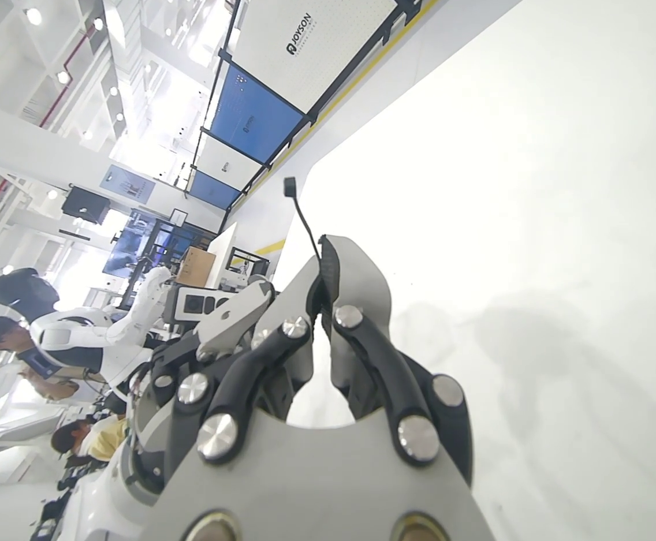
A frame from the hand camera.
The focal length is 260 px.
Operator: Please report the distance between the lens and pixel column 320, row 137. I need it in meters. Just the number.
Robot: 2.505
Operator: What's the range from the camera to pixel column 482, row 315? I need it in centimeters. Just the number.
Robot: 19.1
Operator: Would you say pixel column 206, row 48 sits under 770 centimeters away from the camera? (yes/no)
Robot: yes
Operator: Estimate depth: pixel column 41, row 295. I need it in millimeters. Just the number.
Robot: 1300
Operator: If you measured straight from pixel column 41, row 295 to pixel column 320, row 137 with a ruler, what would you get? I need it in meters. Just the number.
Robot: 2.277
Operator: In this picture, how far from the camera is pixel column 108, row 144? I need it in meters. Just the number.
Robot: 4.290
